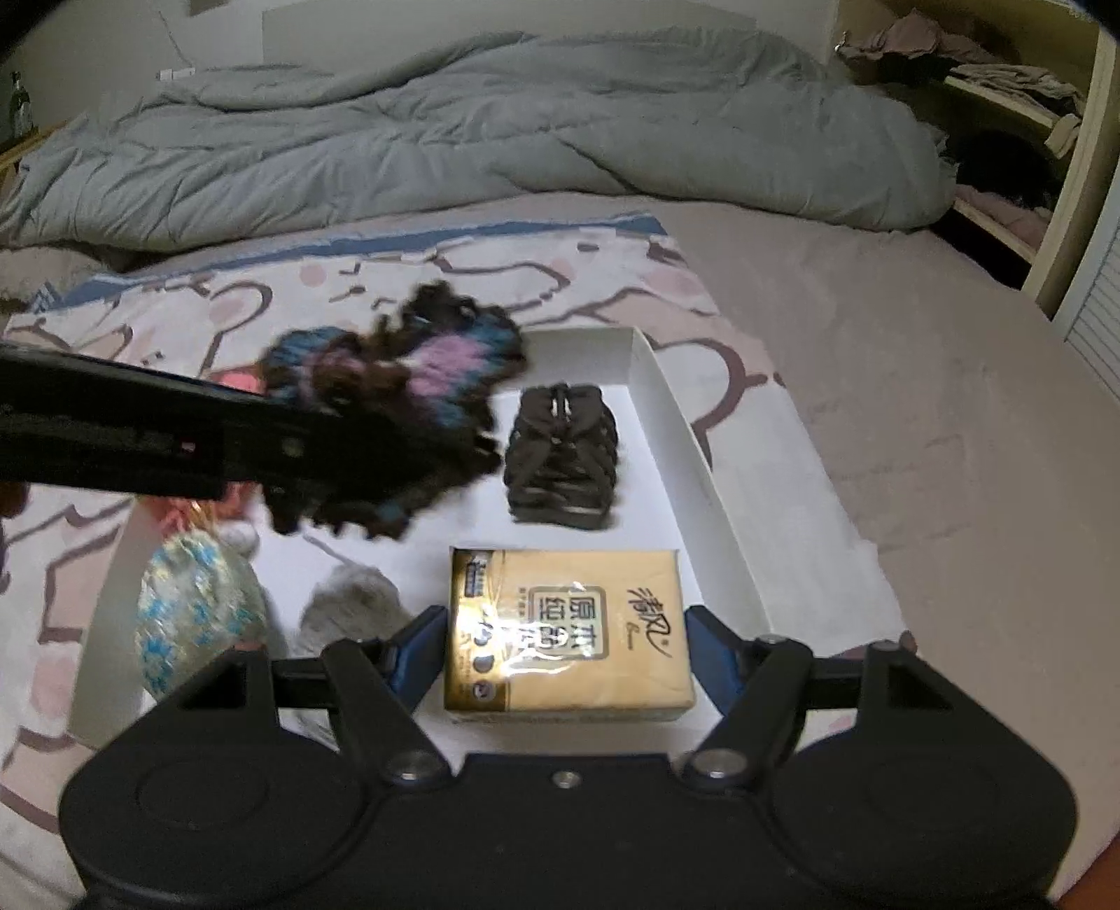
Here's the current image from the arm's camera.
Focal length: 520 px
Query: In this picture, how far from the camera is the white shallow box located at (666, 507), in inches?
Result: Roughly 11.7 inches from the viewpoint.
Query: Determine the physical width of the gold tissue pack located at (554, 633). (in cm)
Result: Something like 6.2 centimetres.
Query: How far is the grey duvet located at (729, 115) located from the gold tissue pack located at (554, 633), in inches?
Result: My estimate is 38.0 inches.
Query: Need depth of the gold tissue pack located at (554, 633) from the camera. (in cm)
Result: 13.0 centimetres.
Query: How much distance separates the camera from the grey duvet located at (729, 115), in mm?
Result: The camera is 726 millimetres from the grey duvet located at (729, 115).
